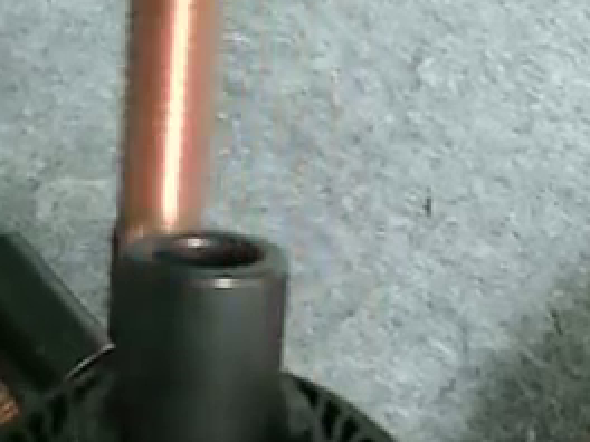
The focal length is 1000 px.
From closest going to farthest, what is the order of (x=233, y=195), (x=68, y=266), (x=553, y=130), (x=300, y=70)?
1. (x=68, y=266)
2. (x=233, y=195)
3. (x=300, y=70)
4. (x=553, y=130)

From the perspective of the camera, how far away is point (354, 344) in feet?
0.791

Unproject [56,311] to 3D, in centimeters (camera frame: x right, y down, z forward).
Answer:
(-4.7, 1.8, 19.6)

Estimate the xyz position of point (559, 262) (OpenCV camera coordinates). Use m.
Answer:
(0.076, 0.012, 0.292)

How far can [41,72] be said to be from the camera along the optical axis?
251mm

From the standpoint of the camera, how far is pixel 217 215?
0.247 m

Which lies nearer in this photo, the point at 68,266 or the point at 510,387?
the point at 68,266

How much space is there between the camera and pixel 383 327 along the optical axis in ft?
0.814

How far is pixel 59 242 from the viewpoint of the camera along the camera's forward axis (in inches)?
8.79

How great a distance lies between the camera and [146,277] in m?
0.105

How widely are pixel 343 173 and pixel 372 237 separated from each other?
22mm

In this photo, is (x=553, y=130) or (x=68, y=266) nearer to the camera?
(x=68, y=266)

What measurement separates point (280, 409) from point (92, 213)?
0.413 ft

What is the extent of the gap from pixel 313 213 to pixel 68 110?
6.8 centimetres

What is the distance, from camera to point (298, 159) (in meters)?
0.272

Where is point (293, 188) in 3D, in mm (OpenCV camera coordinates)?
(0, -9, 264)

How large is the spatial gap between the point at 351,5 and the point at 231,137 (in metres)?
0.084

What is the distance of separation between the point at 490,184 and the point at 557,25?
101mm

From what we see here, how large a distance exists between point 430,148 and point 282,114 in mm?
48

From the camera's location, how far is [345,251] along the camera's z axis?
258 millimetres

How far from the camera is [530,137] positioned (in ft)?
1.062

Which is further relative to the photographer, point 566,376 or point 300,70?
point 300,70

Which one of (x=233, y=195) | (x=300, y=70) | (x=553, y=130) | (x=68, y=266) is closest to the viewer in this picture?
(x=68, y=266)
